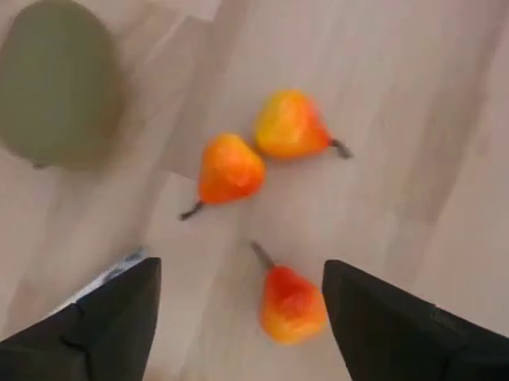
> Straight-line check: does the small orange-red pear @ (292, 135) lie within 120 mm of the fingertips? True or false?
True.
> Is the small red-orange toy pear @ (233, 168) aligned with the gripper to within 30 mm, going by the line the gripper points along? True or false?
True.
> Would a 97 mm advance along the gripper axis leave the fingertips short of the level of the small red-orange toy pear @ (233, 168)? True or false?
False.
